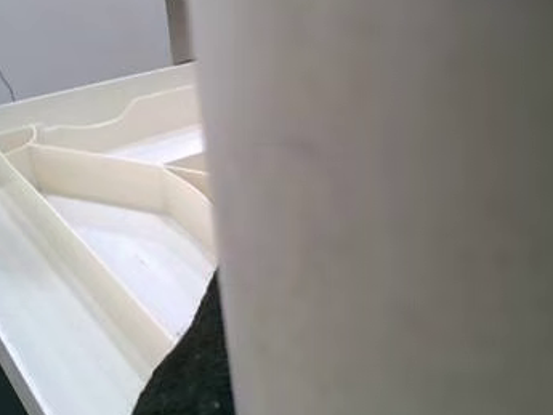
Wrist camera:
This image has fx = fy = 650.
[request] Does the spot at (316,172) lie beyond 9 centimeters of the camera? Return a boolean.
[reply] false
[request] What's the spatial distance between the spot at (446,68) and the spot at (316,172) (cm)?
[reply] 1.4 centimeters
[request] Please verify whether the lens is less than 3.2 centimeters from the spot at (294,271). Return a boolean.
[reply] false
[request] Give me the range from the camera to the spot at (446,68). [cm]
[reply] 4.6 centimeters
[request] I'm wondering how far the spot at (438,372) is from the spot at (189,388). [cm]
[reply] 3.2 centimeters
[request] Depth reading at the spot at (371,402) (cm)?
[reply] 6.0 centimeters
